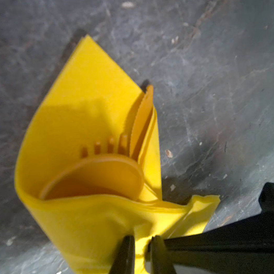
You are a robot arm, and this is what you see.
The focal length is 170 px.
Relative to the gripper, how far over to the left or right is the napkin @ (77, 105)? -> 2.3 centimeters to the left
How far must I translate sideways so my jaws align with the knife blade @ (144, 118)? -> 0.2 centimeters to the right
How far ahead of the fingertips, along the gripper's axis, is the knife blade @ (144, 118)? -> 1.6 centimeters
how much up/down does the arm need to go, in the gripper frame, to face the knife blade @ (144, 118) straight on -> 6.3 centimeters up
